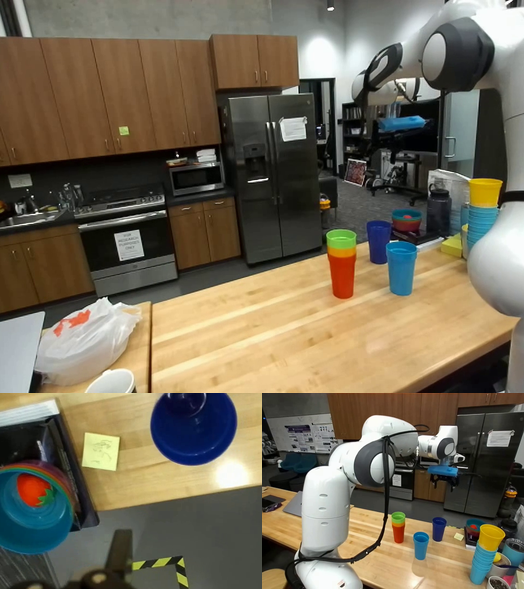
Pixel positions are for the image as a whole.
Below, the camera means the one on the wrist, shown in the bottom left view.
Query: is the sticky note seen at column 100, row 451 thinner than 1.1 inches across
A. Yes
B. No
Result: B
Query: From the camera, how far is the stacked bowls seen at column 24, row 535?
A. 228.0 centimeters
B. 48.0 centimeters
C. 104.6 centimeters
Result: B
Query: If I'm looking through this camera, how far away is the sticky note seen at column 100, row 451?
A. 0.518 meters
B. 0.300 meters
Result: A
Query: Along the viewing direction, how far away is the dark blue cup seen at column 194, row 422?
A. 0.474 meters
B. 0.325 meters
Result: A
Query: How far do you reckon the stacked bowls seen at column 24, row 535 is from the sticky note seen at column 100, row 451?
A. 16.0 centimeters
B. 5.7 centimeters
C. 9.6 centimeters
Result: A
